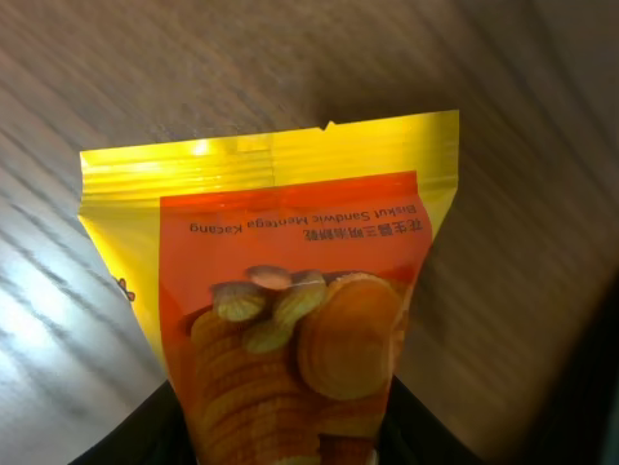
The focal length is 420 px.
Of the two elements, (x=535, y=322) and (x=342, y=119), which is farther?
(x=535, y=322)

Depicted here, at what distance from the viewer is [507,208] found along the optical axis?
17.1 cm

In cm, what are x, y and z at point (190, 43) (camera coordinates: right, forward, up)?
(-4.2, 14.4, 6.6)

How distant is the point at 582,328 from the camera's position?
18.5 cm

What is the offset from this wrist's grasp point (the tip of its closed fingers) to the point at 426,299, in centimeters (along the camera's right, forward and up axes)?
(5.4, 7.7, 0.7)

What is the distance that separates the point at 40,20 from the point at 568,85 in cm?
19.5

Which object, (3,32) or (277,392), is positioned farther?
(3,32)

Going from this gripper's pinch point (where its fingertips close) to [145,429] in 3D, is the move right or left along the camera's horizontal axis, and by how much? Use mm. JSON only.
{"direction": "left", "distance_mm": 17}

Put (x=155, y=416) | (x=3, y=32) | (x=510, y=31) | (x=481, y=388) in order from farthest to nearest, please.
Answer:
(x=481, y=388) > (x=510, y=31) > (x=3, y=32) > (x=155, y=416)

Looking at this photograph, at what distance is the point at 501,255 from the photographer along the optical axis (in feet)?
0.570

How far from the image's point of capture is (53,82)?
0.457 ft

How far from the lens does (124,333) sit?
0.510 feet

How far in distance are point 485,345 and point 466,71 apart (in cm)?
11.0

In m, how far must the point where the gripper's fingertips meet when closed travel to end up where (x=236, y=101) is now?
0.100

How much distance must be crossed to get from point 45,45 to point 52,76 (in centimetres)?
1.0

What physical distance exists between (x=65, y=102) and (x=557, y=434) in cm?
24.2

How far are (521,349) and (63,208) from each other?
0.191m

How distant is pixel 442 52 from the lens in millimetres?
158

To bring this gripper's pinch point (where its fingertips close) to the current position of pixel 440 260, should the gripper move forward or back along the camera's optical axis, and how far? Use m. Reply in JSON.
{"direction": "forward", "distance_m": 0.075}

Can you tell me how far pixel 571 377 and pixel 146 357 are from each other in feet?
0.588

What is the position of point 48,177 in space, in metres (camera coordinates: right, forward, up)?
(-0.094, 0.143, 0.020)

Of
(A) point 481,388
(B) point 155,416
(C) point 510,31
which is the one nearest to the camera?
(B) point 155,416

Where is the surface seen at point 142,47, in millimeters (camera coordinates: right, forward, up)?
(-59, 142, 65)

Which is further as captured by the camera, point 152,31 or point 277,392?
point 152,31

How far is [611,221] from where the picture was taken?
0.588 ft

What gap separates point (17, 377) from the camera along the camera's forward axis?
5.96 inches

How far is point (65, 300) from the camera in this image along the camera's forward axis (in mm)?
150
